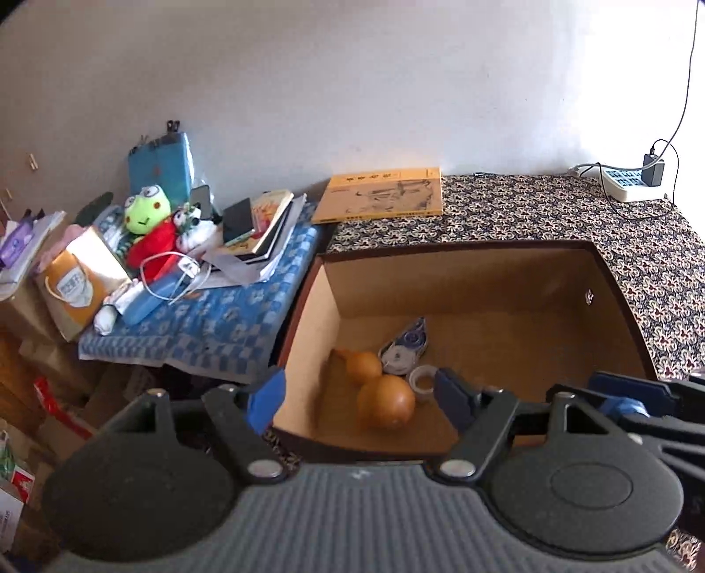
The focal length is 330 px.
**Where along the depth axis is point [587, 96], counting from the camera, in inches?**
about 18.2 in

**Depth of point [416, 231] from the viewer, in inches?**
about 21.3 in

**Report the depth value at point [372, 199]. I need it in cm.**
about 62.3 cm

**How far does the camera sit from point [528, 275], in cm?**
about 34.0 cm

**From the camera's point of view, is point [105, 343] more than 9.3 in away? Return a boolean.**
true

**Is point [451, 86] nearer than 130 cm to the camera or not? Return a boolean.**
true

